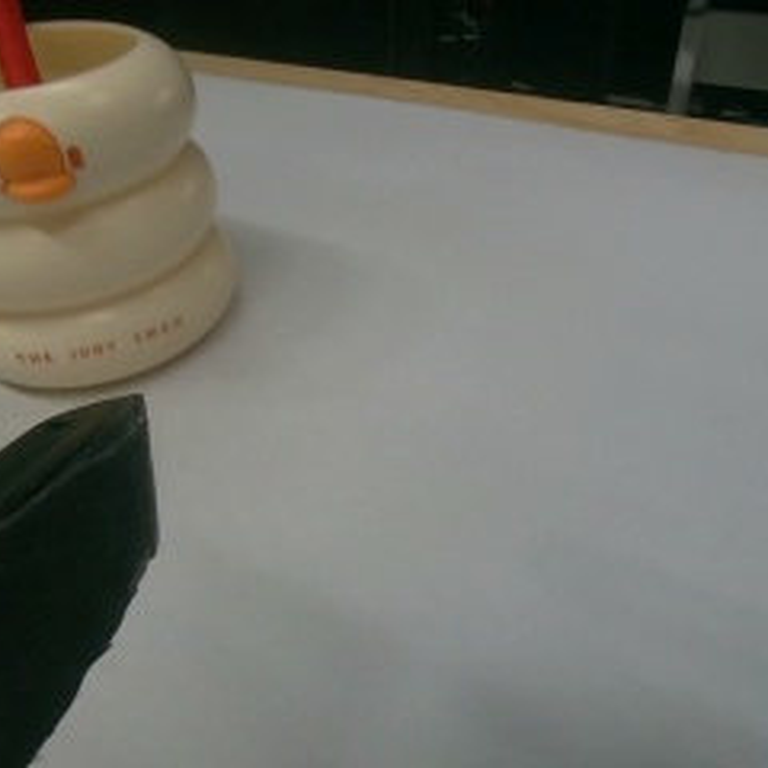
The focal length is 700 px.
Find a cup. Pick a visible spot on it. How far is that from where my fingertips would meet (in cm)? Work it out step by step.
Where the fingertips would meet: pixel (476, 424), depth ≈ 11.2 cm
Cup: pixel (46, 180), depth ≈ 18.7 cm
Ahead = object depth - fingertip depth = 18.7 - 11.2 = 7.5 cm
Right of the fingertips ≈ -11.0 cm
Down from the fingertips ≈ -6.1 cm
Distance = √(ahead² + right² + down²) = √(7.5² + (-11.0)² + (-6.1)²) = 14.6 cm
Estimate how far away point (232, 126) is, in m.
0.427
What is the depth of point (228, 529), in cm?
19.4
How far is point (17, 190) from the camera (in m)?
0.185
